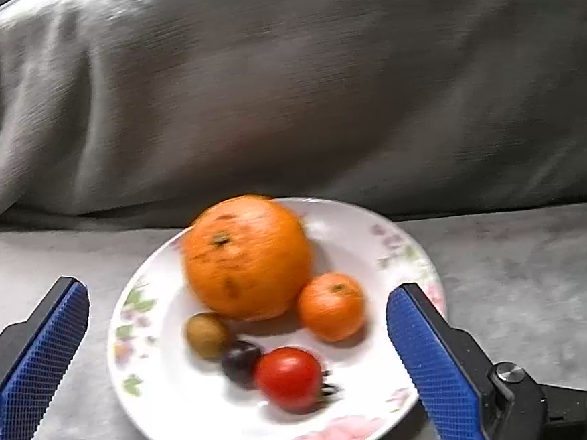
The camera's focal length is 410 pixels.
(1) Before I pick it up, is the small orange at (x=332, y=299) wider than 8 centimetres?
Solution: no
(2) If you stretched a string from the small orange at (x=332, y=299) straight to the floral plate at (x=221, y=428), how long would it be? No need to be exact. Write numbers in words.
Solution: nine centimetres
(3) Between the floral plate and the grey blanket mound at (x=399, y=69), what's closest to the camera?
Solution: the floral plate
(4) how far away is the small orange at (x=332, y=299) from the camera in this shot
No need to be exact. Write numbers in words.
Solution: twenty centimetres
